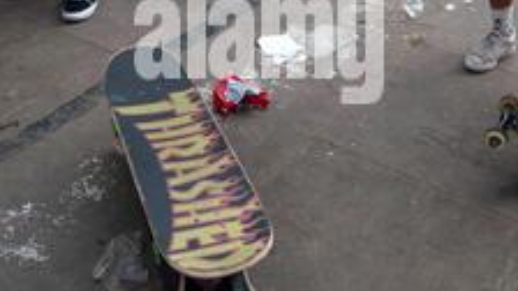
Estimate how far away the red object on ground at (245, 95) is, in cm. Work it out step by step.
Edges: (211, 101), (269, 92)
Actual span ≈ 24.9 cm
Span in the image = √((269 − 211)² + (101 − 92)²) = 59 px
Focal length ≈ 690 px
Depth = focal length × actual span / span in the image = 690 × 24.9 / 59 = 291.2 cm
